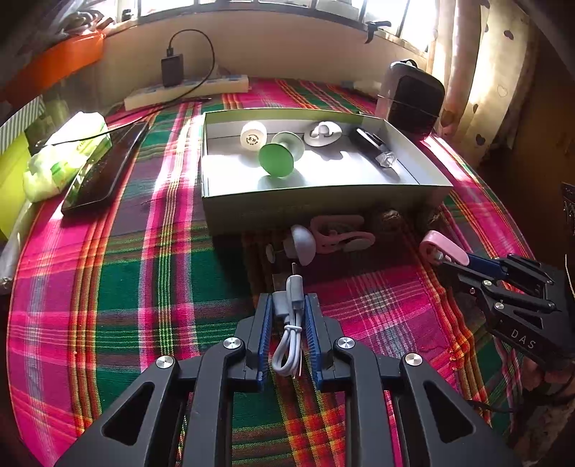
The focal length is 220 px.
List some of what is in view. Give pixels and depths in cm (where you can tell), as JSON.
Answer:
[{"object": "coiled white USB cable", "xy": [289, 323]}, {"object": "green box", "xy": [322, 206], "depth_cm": 15.2}, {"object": "green spool", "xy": [276, 159], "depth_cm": 18.1}, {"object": "pink hair clip", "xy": [339, 233], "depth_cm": 15.1}, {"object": "white roll", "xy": [252, 135], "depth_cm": 20.2}, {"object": "white knob", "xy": [302, 244], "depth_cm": 12.9}]

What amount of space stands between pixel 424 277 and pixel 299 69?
56.5 centimetres

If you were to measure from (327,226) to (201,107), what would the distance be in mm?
301

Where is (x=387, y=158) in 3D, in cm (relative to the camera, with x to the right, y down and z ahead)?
(11.4, -9.8, 22.1)

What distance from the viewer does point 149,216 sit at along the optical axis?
155 mm

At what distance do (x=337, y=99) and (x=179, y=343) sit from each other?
502 millimetres

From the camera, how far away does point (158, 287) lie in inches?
4.89

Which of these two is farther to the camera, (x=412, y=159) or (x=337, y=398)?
(x=412, y=159)

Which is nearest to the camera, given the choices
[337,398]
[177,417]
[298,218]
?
[177,417]

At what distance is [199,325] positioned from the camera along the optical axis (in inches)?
4.55

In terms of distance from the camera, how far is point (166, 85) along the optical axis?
304mm

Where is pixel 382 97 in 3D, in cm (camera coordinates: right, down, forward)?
(15.5, -23.8, 27.8)

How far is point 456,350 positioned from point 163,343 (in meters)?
0.205

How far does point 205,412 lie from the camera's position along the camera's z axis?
0.145 feet

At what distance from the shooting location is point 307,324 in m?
0.098

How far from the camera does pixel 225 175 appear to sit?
18.8cm

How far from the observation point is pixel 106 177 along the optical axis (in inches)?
6.35

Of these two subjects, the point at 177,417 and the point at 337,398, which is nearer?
the point at 177,417
